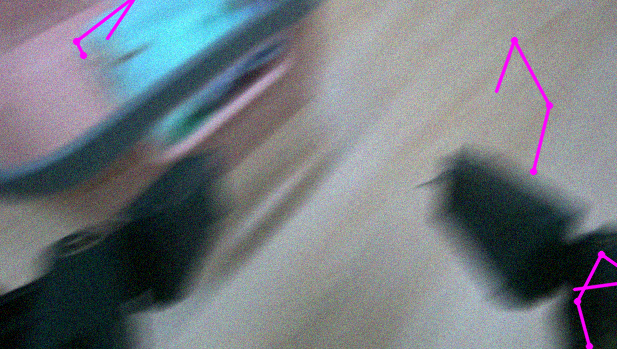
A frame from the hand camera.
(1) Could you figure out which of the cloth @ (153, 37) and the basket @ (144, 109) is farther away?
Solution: cloth
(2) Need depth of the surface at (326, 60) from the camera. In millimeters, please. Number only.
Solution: 250
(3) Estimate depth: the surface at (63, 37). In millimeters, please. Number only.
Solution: 271
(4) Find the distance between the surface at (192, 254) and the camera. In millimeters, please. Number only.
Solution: 85
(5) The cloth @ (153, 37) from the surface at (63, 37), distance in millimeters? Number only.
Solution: 124
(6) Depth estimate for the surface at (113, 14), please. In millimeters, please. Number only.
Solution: 221
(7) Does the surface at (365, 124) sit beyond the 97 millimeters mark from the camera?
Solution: yes
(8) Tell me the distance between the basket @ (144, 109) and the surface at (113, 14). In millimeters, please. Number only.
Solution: 158
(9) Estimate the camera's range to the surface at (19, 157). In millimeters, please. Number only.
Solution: 193
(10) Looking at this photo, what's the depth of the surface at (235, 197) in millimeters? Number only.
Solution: 194
